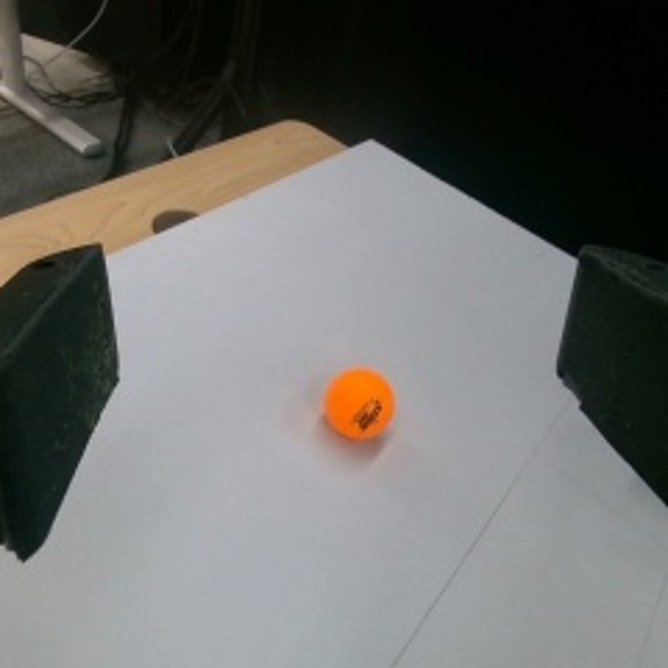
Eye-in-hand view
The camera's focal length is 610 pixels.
- object width the orange ball located at [360, 396]: 0.04 metres
